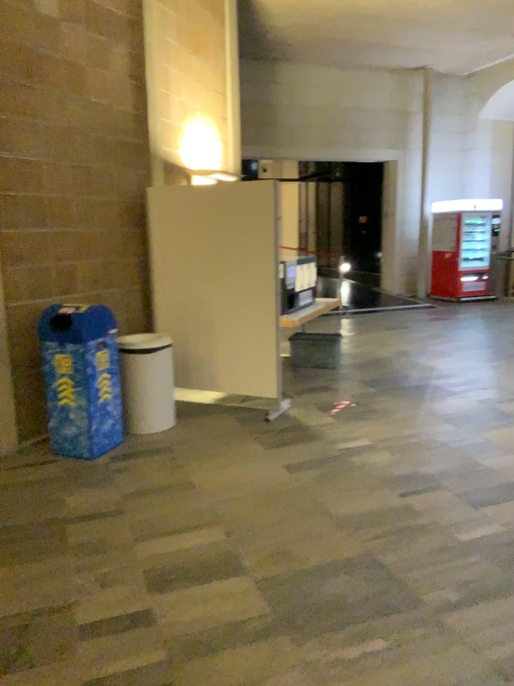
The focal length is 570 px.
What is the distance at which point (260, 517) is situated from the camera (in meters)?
3.14

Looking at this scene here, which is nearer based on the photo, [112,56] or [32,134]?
[32,134]

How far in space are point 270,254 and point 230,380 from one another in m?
1.12

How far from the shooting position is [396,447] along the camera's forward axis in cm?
407

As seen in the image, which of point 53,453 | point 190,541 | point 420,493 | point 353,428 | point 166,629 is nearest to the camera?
point 166,629

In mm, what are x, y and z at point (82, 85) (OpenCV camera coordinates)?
(-1334, -1924, 4418)

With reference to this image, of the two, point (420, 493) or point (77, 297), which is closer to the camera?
point (420, 493)

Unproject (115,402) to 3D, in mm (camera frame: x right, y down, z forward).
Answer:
(-1016, 479, 4133)

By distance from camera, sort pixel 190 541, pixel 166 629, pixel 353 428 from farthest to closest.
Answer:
pixel 353 428 > pixel 190 541 > pixel 166 629

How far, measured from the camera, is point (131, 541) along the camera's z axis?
2904 mm

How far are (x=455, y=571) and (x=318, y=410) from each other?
2.41 metres

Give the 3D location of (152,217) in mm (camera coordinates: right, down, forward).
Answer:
(-889, -1018, 4930)

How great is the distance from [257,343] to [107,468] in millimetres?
1629

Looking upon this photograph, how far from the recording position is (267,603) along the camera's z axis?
94.7 inches

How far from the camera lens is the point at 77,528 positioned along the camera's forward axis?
120 inches

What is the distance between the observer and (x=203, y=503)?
3.31 m

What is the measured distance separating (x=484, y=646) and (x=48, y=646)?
5.33ft

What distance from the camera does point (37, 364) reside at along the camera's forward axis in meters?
4.05

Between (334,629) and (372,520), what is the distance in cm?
91

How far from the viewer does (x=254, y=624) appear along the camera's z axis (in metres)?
2.28

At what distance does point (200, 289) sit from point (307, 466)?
6.11 feet

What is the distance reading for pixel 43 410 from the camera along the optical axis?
4.05 m

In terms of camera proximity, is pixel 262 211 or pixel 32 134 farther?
pixel 262 211
